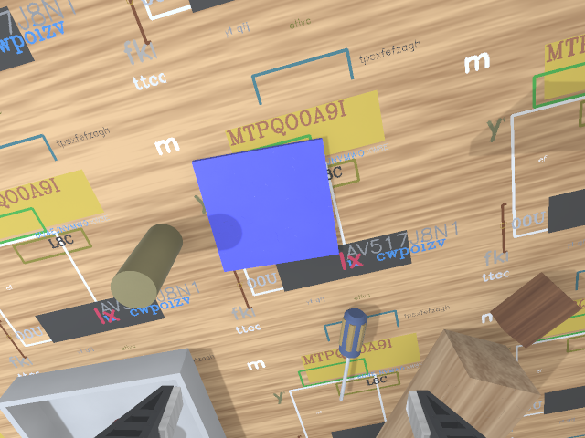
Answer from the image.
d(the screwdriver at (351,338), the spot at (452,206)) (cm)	12.8
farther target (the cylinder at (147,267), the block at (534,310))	block
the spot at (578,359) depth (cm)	34.3
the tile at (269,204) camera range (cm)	27.2
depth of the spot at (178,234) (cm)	28.3
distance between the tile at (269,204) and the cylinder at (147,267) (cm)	9.0
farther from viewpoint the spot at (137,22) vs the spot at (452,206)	spot at (452,206)
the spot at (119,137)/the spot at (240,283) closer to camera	spot at (119,137)
